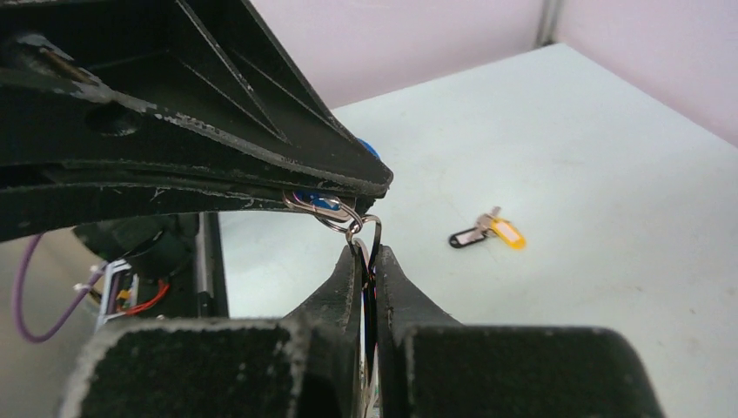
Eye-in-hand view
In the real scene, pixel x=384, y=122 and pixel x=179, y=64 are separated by 55 centimeters, point to point.
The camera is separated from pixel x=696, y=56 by 53 centimeters.
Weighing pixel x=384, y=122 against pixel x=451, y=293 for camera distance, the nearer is pixel x=451, y=293.
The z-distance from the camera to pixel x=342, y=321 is 7 centimeters.
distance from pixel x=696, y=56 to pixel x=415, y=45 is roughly 44 centimeters
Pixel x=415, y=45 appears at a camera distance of 72 centimeters.
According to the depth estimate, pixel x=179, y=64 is 10 centimeters from the camera.
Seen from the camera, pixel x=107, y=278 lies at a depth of 48 centimeters.
